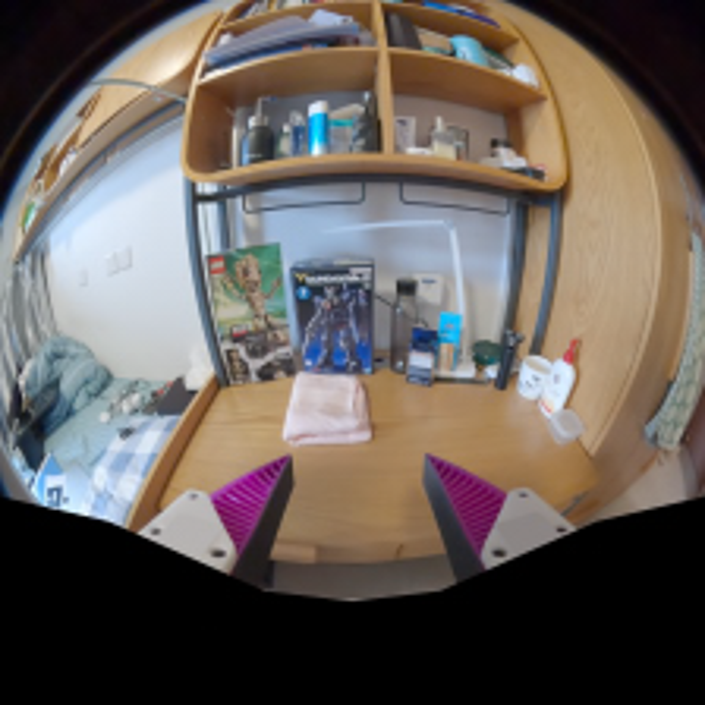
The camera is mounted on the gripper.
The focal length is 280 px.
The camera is 42.9 cm above the table.
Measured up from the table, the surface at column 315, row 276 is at 28.6 cm.
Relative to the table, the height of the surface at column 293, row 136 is 62.0 cm.
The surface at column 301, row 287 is 26.1 cm above the table.
